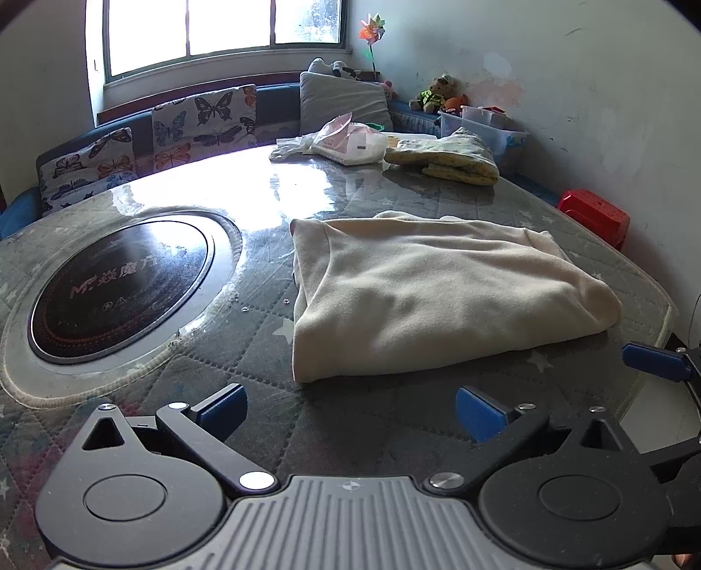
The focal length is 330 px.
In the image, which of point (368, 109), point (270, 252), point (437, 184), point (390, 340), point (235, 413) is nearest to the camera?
point (235, 413)

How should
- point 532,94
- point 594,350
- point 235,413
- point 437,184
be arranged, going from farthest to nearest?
point 532,94 > point 437,184 > point 594,350 > point 235,413

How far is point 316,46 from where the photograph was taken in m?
2.184

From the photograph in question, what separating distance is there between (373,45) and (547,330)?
2813 mm

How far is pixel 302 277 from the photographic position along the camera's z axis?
0.776 ft

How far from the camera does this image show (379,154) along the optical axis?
0.497 metres

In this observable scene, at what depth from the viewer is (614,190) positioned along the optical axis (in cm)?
105.4

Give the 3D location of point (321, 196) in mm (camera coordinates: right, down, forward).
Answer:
(-39, -143, 401)

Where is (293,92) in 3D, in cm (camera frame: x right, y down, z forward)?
(-36.6, -134.0, 168.4)

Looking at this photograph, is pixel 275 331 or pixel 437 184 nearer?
pixel 275 331

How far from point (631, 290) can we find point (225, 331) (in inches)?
17.30

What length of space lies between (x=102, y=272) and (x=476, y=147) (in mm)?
608

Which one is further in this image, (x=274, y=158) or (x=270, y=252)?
(x=274, y=158)

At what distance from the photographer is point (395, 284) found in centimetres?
23.2

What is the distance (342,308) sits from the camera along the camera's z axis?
0.668 ft

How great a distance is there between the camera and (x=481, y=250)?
11.16 inches

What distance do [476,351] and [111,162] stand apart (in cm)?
191.5

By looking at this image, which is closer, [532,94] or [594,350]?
[594,350]

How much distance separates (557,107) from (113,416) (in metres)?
1.827

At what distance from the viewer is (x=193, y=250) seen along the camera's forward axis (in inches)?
12.27

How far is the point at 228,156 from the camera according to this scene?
0.552m

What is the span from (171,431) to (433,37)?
2.405 m

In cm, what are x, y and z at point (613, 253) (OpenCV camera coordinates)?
(37.2, -7.7, 34.8)
